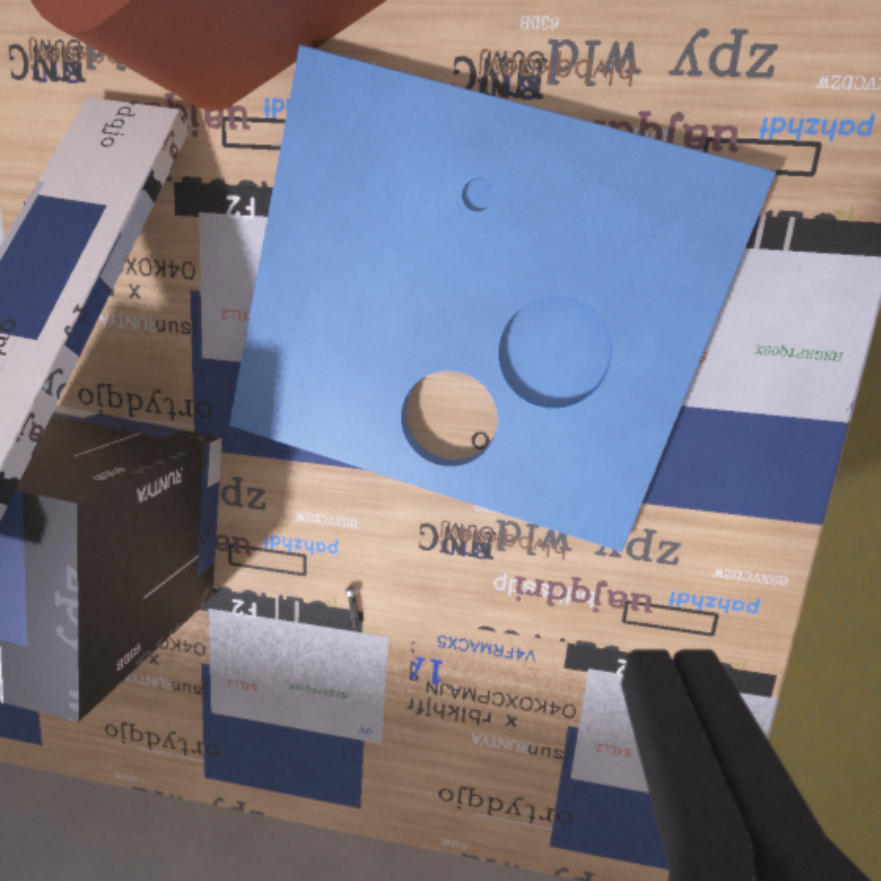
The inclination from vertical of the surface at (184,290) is 90°.
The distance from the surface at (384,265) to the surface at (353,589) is 6 inches.
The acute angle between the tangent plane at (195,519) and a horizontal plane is 90°.
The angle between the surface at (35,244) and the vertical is 55°.
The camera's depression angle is 74°.
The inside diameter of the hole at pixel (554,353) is 2 inches.
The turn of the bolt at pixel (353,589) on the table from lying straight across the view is 85°.
